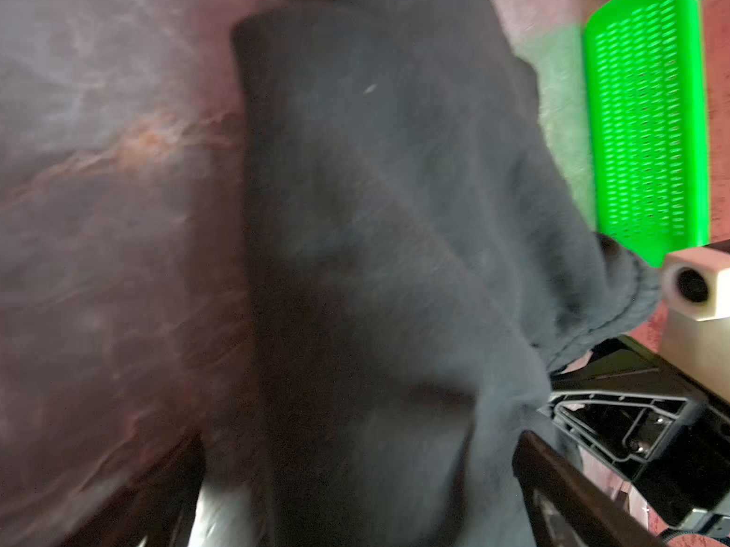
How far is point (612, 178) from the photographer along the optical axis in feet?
1.35

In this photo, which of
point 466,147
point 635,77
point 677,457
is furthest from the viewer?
point 635,77

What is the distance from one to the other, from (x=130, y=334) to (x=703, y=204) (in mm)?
505

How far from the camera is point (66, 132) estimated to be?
79 millimetres

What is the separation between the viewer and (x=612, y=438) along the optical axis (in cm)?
20.3

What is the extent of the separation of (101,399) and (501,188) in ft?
0.47

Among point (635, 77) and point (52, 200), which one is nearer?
point (52, 200)

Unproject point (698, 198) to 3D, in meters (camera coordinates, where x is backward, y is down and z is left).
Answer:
(-0.341, -0.075, -0.356)

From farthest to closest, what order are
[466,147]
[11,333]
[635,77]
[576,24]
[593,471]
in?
[576,24], [635,77], [593,471], [466,147], [11,333]

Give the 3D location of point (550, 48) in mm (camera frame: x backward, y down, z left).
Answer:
(-331, -221, -194)

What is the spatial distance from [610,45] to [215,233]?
51.4 cm

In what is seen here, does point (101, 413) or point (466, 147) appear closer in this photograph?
point (101, 413)

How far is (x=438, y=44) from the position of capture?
3.98 inches

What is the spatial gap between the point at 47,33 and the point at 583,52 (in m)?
0.54

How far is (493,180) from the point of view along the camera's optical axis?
0.12 metres

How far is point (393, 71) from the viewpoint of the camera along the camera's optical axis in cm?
9.3

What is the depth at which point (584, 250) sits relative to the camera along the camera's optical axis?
14.3 cm

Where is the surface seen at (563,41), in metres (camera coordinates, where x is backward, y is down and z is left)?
(-0.363, -0.249, -0.227)

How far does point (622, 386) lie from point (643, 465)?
0.05 m

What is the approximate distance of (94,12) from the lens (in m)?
0.08

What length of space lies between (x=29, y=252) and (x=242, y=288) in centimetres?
5.2

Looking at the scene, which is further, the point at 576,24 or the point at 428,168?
the point at 576,24

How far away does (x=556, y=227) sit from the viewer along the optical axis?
13.4 centimetres
